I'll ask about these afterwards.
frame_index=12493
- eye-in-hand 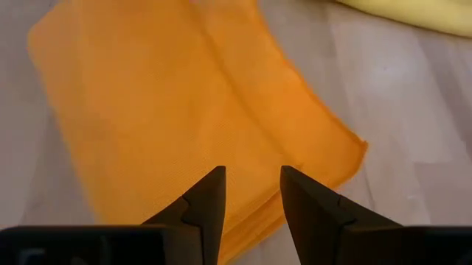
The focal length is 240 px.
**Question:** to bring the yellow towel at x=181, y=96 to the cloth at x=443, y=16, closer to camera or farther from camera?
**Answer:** farther

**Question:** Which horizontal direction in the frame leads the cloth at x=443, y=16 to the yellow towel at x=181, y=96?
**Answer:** left

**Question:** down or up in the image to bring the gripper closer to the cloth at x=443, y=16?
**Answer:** up

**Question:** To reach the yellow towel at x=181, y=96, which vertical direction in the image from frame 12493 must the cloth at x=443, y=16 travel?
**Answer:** down

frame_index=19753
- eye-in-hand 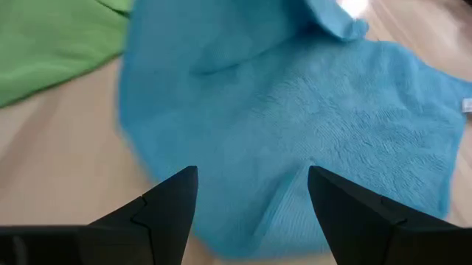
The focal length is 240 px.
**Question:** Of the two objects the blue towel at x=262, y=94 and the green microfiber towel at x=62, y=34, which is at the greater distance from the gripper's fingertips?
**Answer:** green microfiber towel

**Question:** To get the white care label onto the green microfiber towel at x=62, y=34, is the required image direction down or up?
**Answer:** up

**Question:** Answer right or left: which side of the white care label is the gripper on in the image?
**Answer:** left

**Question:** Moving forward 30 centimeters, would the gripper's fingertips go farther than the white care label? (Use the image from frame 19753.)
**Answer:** Yes.

